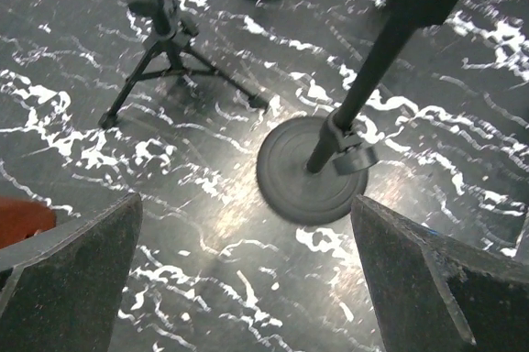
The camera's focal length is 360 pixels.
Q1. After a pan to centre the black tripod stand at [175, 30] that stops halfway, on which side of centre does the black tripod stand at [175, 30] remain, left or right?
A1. left

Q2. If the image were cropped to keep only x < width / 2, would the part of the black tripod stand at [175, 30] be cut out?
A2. no

